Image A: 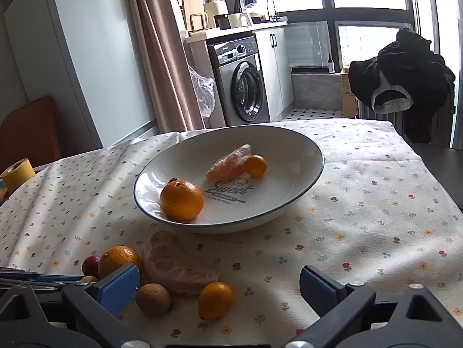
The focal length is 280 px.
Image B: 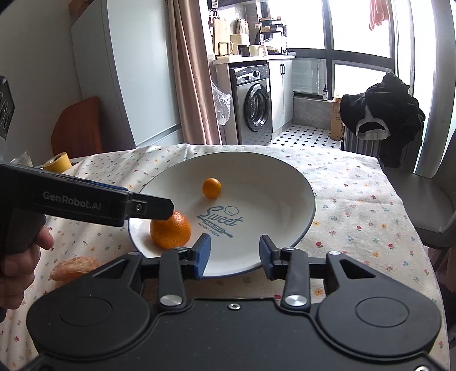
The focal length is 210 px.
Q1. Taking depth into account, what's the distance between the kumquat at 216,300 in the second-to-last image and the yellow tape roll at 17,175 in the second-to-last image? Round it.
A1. Roughly 54 centimetres.

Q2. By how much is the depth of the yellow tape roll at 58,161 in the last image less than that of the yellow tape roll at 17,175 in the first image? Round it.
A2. 8 centimetres.

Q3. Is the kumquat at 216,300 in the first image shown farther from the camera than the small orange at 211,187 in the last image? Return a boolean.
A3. False

